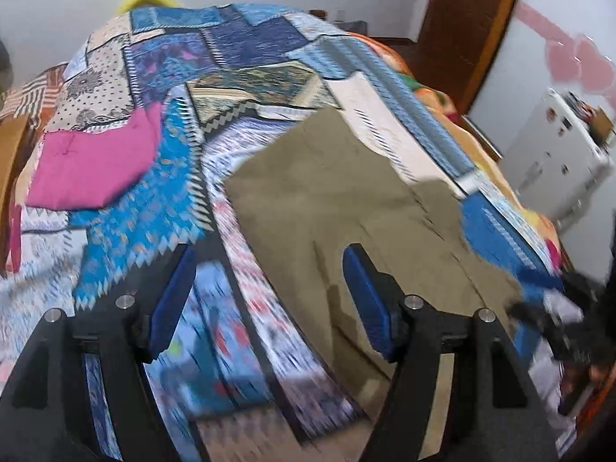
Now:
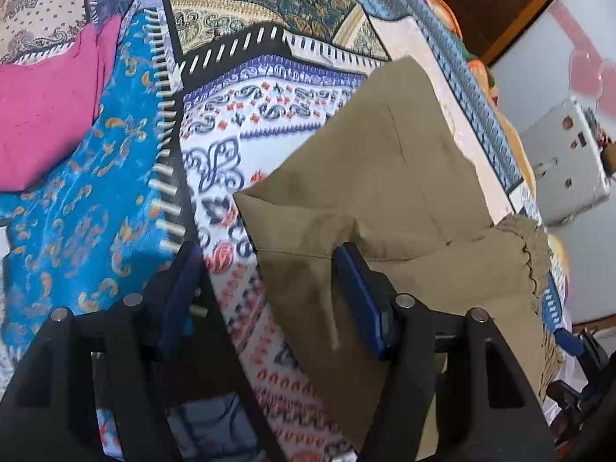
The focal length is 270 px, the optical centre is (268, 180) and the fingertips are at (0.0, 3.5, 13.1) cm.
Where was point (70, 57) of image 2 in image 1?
[130, 128]
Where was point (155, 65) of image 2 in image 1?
[187, 130]
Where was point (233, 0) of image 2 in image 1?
[228, 89]
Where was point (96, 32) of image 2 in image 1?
[145, 112]
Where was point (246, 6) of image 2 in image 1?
[235, 91]
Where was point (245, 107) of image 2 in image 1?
[232, 143]
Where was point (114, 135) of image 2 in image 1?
[167, 168]
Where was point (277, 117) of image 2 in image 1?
[250, 146]
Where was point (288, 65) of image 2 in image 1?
[258, 121]
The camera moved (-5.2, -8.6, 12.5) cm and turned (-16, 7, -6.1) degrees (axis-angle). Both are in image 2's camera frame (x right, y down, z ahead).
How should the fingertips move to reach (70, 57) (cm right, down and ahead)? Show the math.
In image 1: (130, 128)
Lens distortion: too large to triangulate
Depth by eye ≈ 19.7 cm
Right of the camera ≈ -20.1 cm
Down from the camera ≈ -12.4 cm
Offset = (right, down, depth) - fingertips = (-20.1, -12.4, 19.7) - (0.0, 3.5, 13.1) = (-20.1, -15.9, 6.6) cm
Between the fingers? no
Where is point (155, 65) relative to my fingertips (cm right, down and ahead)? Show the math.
In image 1: (187, 130)
Lens distortion: too large to triangulate
Depth by eye ≈ 17.4 cm
Right of the camera ≈ -8.3 cm
Down from the camera ≈ -8.5 cm
Offset = (right, down, depth) - fingertips = (-8.3, -8.5, 17.4) - (0.0, 3.5, 13.1) = (-8.3, -12.0, 4.3) cm
Between the fingers? no
